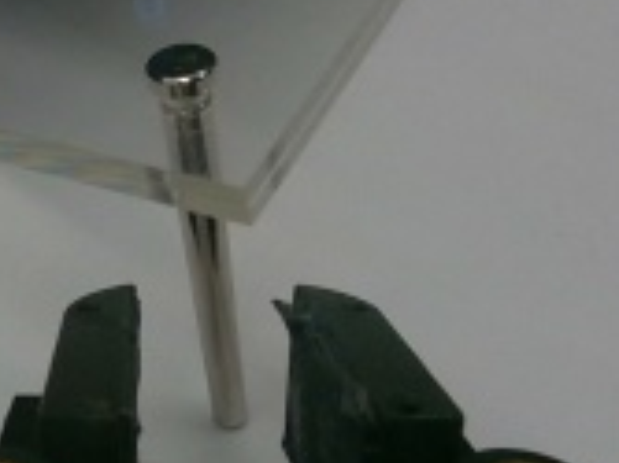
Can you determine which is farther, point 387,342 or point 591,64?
point 591,64

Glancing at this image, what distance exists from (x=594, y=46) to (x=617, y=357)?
0.329 feet

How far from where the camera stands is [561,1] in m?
0.242

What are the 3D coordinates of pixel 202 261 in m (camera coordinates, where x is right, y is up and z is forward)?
(-0.013, -0.003, 0.095)

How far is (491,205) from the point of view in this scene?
0.598 feet

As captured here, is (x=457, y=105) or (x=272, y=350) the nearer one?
(x=272, y=350)

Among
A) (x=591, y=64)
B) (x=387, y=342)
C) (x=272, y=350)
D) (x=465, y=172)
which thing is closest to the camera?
(x=387, y=342)

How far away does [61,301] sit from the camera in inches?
5.79

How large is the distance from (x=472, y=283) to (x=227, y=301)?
0.073 metres

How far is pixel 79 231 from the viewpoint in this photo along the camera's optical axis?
16.0 cm

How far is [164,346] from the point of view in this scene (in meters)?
0.144

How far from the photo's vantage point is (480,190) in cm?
18.5

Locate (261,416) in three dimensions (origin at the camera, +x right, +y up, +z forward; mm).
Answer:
(-8, -32, 138)

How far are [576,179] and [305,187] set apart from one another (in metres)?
0.060

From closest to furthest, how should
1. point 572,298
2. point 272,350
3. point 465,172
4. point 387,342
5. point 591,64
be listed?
point 387,342, point 272,350, point 572,298, point 465,172, point 591,64

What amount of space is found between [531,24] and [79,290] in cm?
14.6

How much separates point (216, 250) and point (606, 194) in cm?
12.1

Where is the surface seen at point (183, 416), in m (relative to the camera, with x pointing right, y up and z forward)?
(-0.021, -0.032, 0.135)

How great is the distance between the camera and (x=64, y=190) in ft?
0.547

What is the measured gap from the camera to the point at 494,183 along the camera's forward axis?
0.187m

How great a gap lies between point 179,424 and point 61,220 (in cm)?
5.3

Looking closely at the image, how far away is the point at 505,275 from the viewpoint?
0.554 feet
